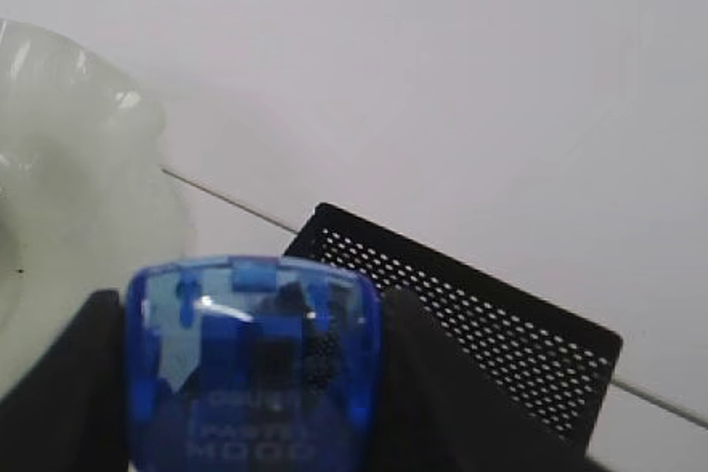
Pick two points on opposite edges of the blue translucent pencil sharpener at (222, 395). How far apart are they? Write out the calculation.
Physical size ≈ 3.2 cm
Opposite edges: (129, 395), (374, 395)
Apparent size = 374 − 129 = 245 px
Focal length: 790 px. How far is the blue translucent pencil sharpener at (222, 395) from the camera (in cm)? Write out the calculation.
Depth = focal length × physical size / apparent size = 790 × 3.2 / 245 = 10.3 cm
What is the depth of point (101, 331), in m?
0.102
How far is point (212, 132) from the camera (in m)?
0.368
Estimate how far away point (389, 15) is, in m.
0.434
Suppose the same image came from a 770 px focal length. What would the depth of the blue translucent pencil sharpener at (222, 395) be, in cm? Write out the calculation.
Depth = focal length × physical size / apparent size = 770 × 3.2 / 245 = 10.1 cm
